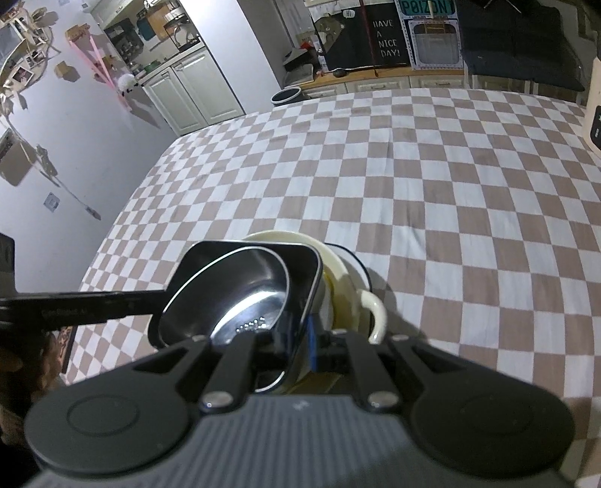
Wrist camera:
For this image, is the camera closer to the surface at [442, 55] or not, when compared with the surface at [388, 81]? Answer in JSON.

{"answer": true}

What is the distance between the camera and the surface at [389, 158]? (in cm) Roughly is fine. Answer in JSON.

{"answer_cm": 36}

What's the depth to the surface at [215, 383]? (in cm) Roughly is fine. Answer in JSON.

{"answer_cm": 6}

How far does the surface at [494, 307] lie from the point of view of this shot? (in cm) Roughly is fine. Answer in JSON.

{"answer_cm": 20}

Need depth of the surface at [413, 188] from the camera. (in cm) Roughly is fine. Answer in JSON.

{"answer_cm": 31}

